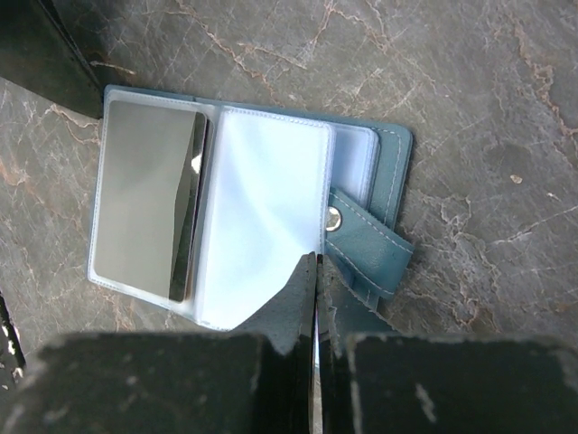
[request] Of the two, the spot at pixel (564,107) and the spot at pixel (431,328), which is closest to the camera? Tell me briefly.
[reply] The closer one is the spot at pixel (564,107).
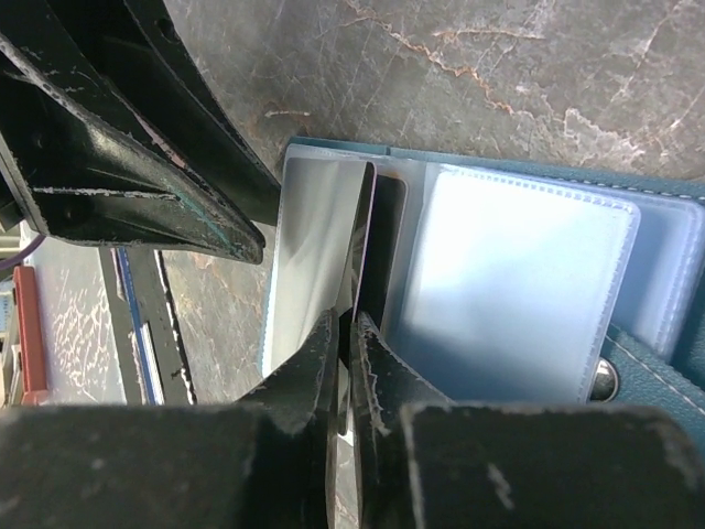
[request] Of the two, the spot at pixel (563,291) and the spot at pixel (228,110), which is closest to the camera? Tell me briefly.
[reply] The closer one is the spot at pixel (563,291).
